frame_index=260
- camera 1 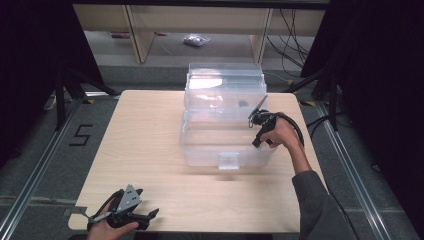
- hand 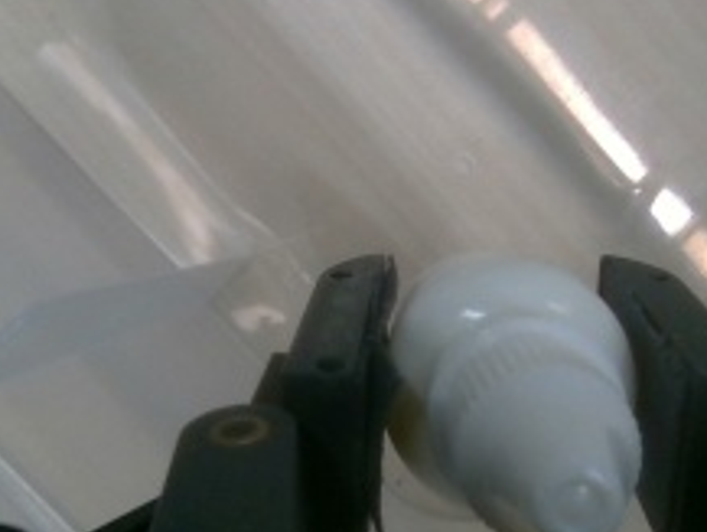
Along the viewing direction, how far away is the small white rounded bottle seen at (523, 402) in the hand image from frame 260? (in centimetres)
6.9
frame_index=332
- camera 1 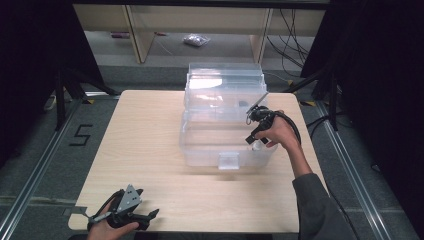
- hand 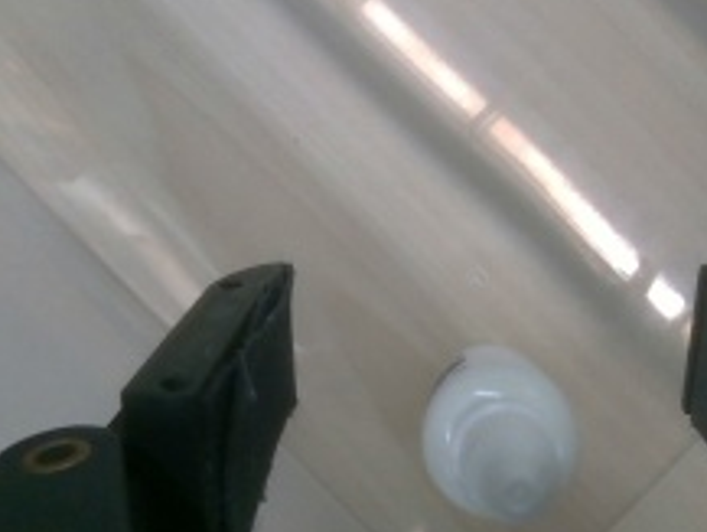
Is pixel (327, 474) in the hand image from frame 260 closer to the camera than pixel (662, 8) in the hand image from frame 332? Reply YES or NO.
YES
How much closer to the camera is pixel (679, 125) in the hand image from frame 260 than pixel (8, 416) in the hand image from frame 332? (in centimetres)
4.2
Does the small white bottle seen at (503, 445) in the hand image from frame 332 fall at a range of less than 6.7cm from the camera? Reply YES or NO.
NO
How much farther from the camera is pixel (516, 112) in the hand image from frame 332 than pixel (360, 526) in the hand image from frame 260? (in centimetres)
11.6
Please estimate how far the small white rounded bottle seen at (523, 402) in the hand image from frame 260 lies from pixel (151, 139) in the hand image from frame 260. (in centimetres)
13.6
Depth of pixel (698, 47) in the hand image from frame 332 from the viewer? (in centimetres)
18.7
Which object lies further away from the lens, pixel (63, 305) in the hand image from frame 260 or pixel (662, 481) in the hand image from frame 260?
pixel (63, 305) in the hand image from frame 260
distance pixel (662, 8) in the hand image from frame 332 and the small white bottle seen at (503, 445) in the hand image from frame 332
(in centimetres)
13.0
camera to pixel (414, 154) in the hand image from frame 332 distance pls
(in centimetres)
19.5
